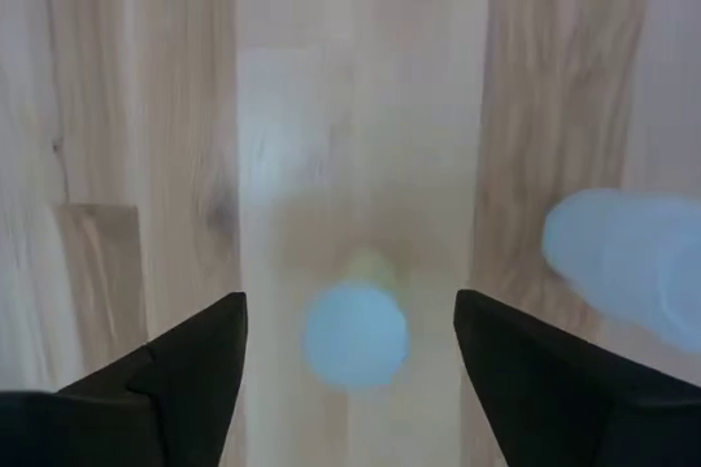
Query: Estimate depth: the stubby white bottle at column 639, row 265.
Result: Roughly 9.1 cm
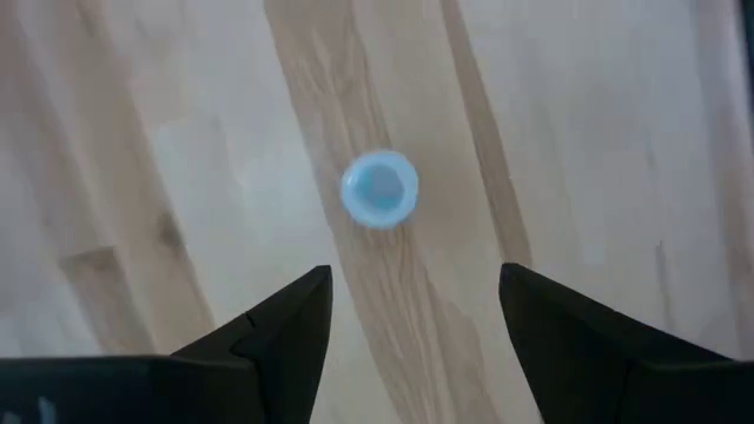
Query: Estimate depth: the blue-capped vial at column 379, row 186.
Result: Roughly 15.4 cm
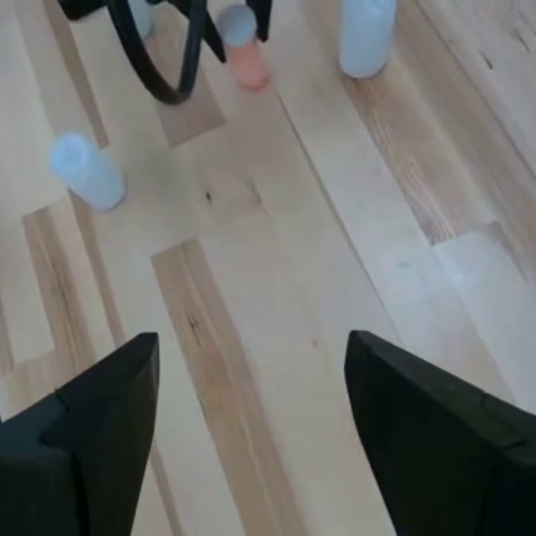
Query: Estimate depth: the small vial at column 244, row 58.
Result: Roughly 33.2 cm
